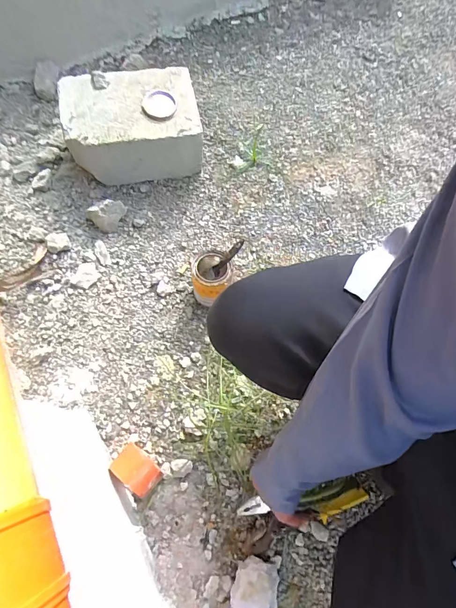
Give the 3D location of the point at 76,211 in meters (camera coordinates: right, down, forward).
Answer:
(-0.347, -0.210, 0.812)

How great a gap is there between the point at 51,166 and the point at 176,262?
381 millimetres

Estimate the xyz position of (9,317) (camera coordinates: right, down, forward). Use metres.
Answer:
(-0.430, 0.027, 0.697)

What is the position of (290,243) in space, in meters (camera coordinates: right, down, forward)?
(0.145, -0.140, 0.820)

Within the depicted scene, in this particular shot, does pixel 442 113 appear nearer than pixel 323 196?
No

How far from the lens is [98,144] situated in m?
0.713

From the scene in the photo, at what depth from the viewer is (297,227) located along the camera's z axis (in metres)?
0.835

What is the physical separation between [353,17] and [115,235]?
3.139ft

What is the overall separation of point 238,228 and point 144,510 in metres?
0.597

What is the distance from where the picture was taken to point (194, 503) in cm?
62.9

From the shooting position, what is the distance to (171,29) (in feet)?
3.047

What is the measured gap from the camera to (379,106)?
98.3 cm

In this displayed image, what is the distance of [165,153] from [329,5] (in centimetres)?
73.3

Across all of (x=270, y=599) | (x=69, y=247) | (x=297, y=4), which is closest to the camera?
(x=270, y=599)

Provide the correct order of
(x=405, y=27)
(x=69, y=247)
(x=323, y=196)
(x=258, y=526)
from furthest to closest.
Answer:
(x=405, y=27) → (x=323, y=196) → (x=69, y=247) → (x=258, y=526)

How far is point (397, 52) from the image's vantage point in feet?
3.496

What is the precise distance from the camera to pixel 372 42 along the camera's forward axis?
41.09 inches

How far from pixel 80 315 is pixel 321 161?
68.2 centimetres

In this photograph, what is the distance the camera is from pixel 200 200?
85.0 centimetres

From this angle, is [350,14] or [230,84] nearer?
[230,84]

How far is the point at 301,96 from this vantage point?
944 millimetres

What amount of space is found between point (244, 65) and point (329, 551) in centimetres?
112.4

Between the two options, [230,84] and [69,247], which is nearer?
[69,247]
